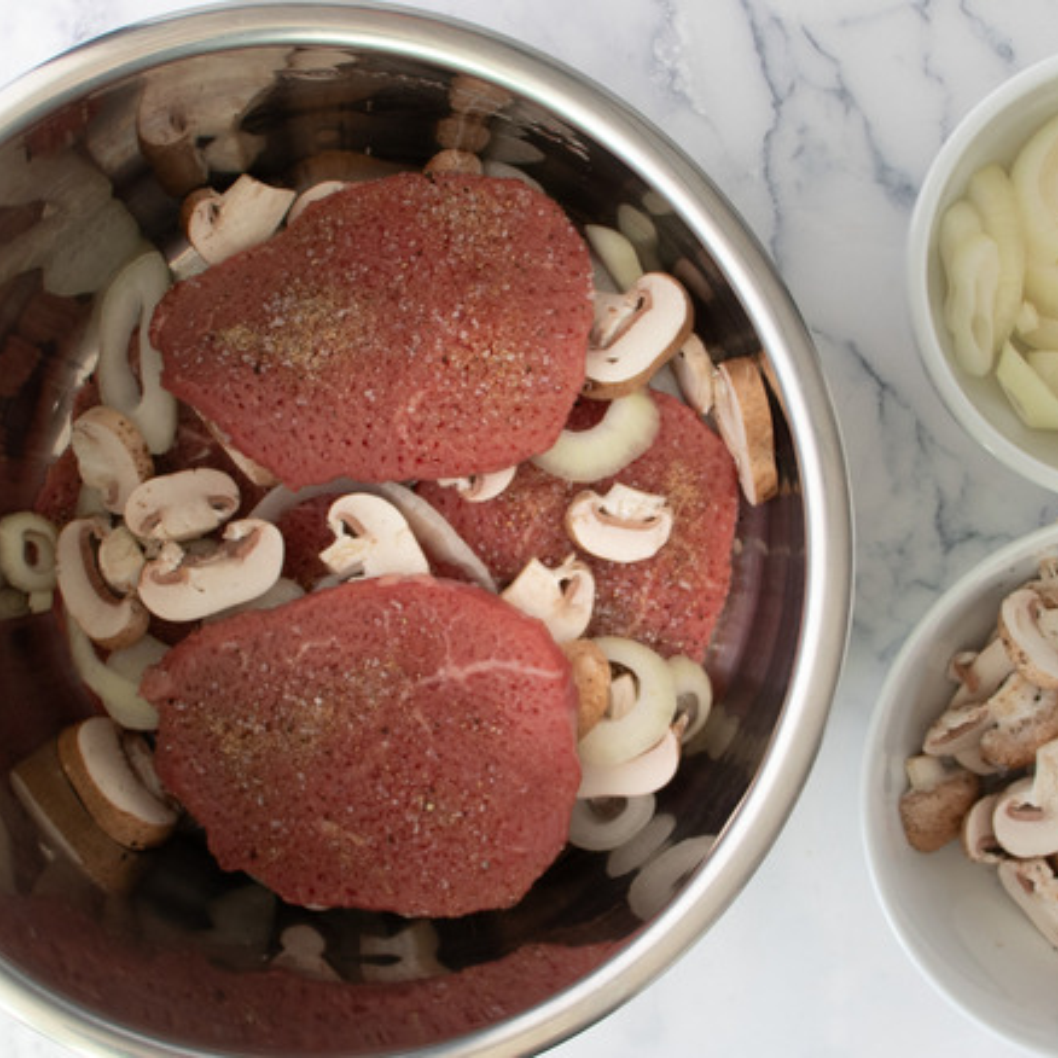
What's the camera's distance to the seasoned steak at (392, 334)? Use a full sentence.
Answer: The z-distance from the camera to the seasoned steak at (392, 334) is 0.494 m.
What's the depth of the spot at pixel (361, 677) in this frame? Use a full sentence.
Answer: The distance between the camera and the spot at pixel (361, 677) comes out to 0.497 m.
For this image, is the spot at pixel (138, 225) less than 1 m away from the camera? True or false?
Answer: True.
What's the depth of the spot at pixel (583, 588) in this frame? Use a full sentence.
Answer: Looking through the camera, the spot at pixel (583, 588) is about 0.512 m away.
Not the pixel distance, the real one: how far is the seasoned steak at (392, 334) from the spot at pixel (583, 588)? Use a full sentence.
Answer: The straight-line distance between the seasoned steak at (392, 334) and the spot at pixel (583, 588) is 0.082 m.
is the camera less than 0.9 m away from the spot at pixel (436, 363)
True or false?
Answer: True.
